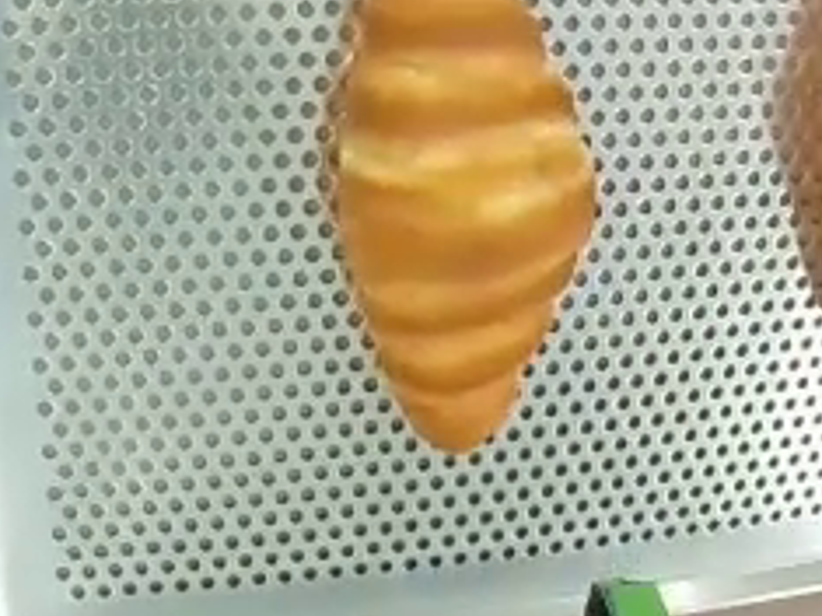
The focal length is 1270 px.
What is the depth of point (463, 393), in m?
0.341
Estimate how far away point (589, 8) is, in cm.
34.7
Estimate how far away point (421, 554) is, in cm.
39.1
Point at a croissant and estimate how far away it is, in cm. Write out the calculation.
Location: (466, 169)
Edge pixels: (335, 190), (594, 177)
Apparent size = sqrt((594 - 335)^2 + (190 - 177)^2) = 259 px
Physical size: about 6.9 cm
Depth = focal length * physical size / apparent size = 1270 * 6.9 / 259 = 33.8 cm
